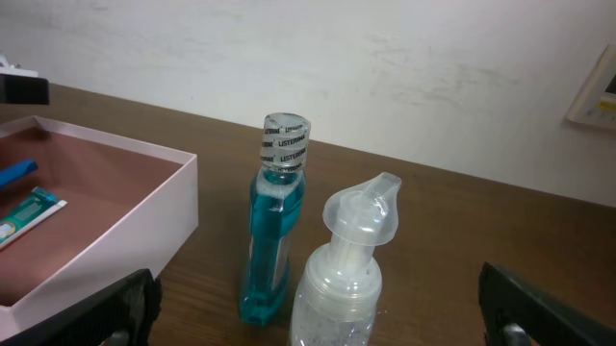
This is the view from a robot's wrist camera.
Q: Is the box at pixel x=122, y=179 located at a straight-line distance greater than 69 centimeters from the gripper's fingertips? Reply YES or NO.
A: NO
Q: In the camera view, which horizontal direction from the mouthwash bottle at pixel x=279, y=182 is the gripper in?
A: right
